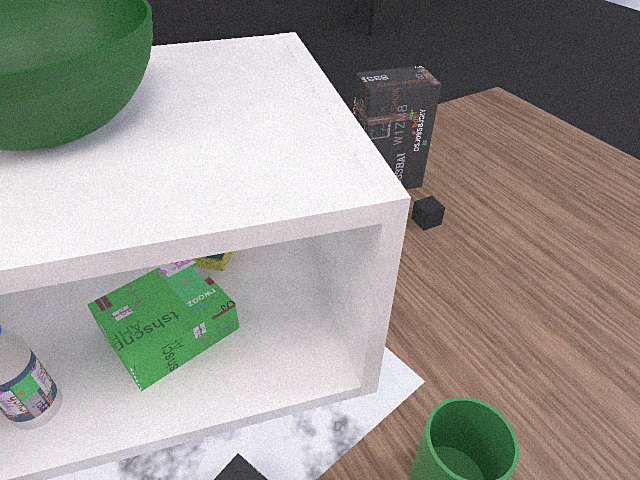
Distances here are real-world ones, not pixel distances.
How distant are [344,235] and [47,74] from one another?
0.808ft

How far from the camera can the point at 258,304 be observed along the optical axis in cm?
53.1

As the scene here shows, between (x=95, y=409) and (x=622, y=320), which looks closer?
(x=95, y=409)

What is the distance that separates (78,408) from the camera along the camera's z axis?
0.438 meters

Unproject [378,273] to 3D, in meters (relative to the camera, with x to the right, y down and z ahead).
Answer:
(0.043, 0.025, 0.347)

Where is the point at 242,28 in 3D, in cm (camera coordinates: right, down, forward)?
(-53.1, -144.9, 321.4)

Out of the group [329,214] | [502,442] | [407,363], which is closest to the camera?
[329,214]

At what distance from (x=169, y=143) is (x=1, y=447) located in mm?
309

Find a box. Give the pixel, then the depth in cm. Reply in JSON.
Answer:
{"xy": [399, 117], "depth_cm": 63.3}

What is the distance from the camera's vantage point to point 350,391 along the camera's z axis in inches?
17.97

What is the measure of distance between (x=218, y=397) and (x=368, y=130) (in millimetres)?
388

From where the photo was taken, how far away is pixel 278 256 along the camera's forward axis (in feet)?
1.928

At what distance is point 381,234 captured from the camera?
32.0 cm

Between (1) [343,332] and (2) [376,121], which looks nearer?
(1) [343,332]

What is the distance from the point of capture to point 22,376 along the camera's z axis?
0.385 m

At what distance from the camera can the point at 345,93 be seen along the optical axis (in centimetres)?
280.1

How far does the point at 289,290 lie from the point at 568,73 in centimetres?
319.4

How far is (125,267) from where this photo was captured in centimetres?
27.8
